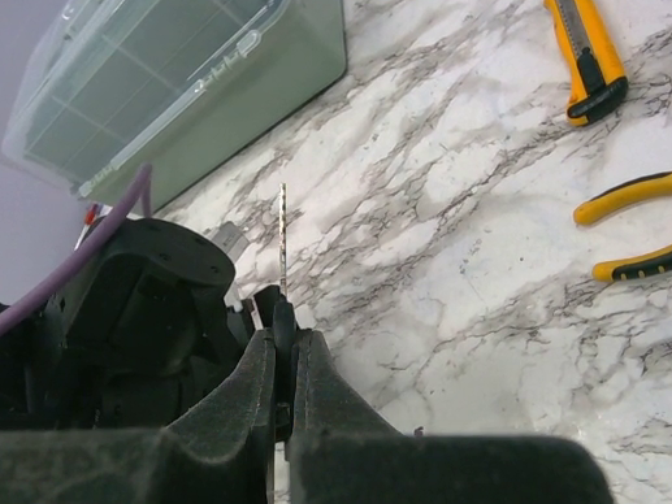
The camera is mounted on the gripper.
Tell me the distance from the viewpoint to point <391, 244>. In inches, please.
approximately 17.1 in

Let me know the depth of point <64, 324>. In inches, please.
approximately 9.0 in

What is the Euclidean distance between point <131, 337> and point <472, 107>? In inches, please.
approximately 12.9 in

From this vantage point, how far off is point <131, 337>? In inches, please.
approximately 9.3 in

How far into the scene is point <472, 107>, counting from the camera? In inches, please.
approximately 16.9 in

